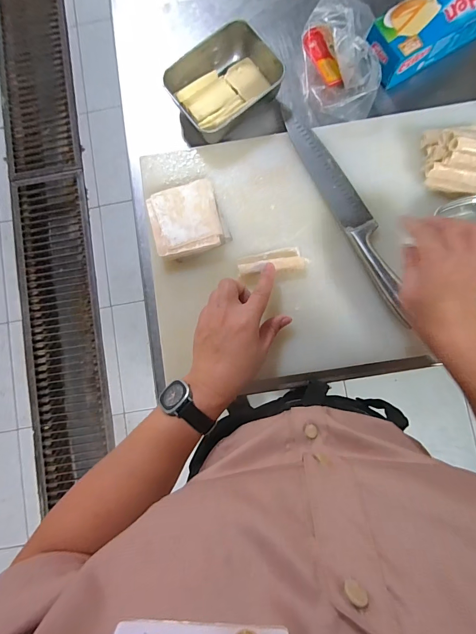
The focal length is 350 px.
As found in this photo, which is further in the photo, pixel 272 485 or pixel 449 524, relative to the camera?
pixel 272 485

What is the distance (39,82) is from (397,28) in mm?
1848

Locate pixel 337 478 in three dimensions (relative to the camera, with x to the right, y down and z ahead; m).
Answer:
(0.061, 0.099, 0.215)

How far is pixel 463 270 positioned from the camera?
32.5cm

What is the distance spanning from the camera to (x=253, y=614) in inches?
6.42

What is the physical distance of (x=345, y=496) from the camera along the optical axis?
20.4 centimetres

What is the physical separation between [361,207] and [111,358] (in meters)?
1.19

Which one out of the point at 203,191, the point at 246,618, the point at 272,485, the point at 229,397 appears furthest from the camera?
the point at 203,191

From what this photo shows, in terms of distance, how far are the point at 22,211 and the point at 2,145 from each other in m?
0.30

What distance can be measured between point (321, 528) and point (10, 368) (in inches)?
60.94

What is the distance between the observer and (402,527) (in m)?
0.18

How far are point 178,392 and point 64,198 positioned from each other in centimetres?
155.9

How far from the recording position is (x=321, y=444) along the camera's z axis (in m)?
0.30

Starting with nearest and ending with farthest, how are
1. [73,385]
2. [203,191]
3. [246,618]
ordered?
1. [246,618]
2. [203,191]
3. [73,385]

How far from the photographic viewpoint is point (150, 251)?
443mm

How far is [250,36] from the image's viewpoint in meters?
0.45

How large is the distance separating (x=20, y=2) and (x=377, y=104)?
2038 millimetres

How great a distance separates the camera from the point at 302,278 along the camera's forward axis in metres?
0.43

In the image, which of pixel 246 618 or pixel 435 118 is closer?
pixel 246 618

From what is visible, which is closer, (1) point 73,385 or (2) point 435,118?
(2) point 435,118

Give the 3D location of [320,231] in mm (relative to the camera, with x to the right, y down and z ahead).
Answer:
(103, -107, 437)

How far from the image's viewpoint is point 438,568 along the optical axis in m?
0.16

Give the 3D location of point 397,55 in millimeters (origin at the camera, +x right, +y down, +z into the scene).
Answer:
(193, -318, 424)
